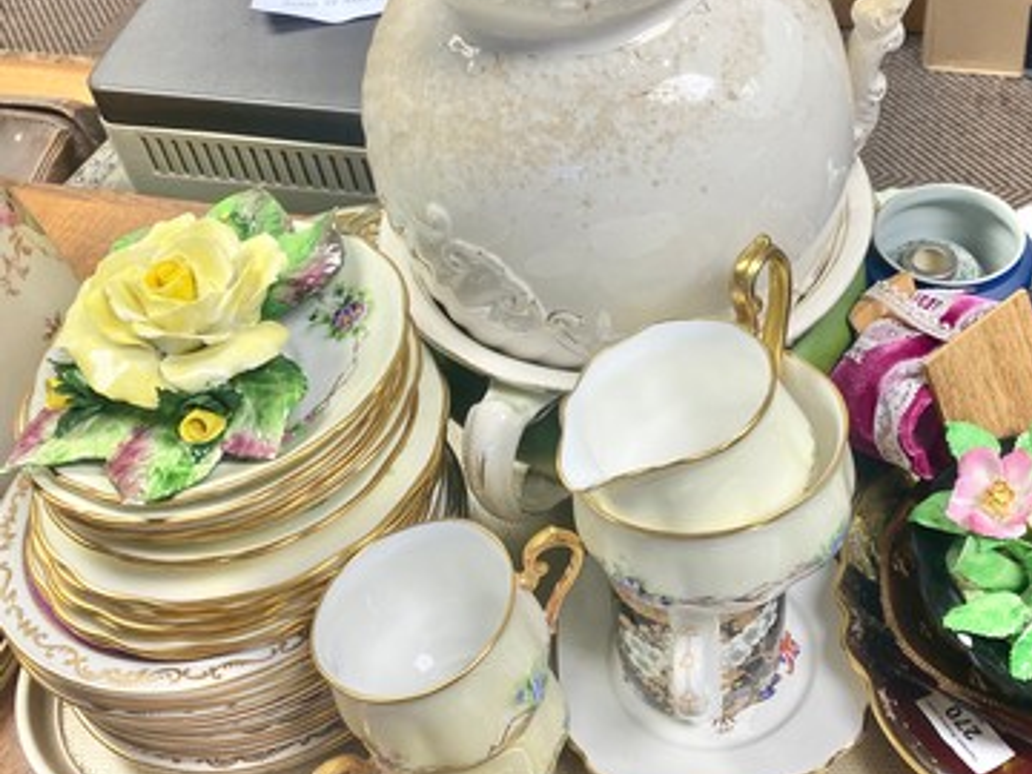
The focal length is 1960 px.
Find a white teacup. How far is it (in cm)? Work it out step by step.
Position in the image: (440, 643)
Opposite edges: (356, 735), (546, 528)
Size in pixels = √((546 − 356)² + (735 − 528)²) = 281 px
True size ≈ 11.3 cm
Depth = focal length × true size ÷ size in pixels = 1960 × 11.3 ÷ 281 = 78.8 cm
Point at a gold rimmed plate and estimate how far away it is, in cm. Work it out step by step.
Position in the image: (268, 566)
Opposite edges: (90, 603), (440, 462)
Size in pixels = √((440 − 90)² + (603 − 462)²) = 377 px
True size ≈ 15.3 cm
Depth = focal length × true size ÷ size in pixels = 1960 × 15.3 ÷ 377 = 79.5 cm
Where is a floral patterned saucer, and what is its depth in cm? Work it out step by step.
Position in the image: (698, 755)
Opposite edges: (569, 703), (864, 706)
Size in pixels = √((864 − 569)² + (706 − 703)²) = 295 px
True size ≈ 12.6 cm
Depth = focal length × true size ÷ size in pixels = 1960 × 12.6 ÷ 295 = 83.7 cm
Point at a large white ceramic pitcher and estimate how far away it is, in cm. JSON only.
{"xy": [603, 7], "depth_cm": 75.2}
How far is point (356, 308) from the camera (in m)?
0.835
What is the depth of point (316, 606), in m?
0.789
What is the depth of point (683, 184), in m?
0.775
